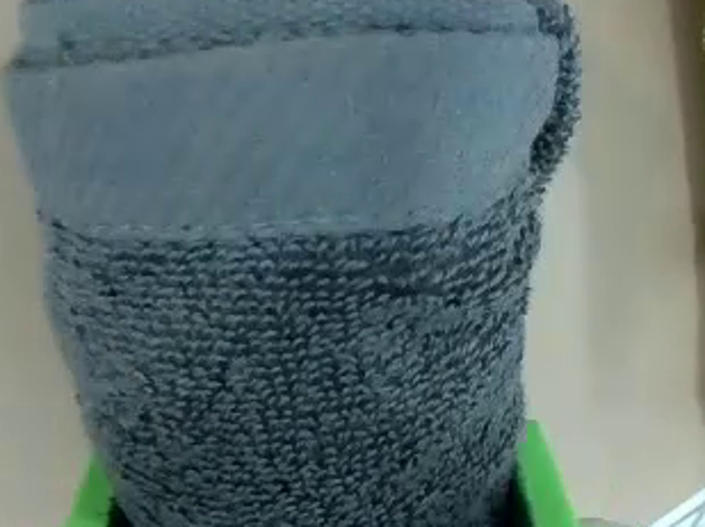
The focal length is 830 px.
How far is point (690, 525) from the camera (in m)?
0.490
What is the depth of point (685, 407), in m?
0.234
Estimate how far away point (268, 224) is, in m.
0.090
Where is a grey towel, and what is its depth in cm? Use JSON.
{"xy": [295, 92], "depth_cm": 8.5}
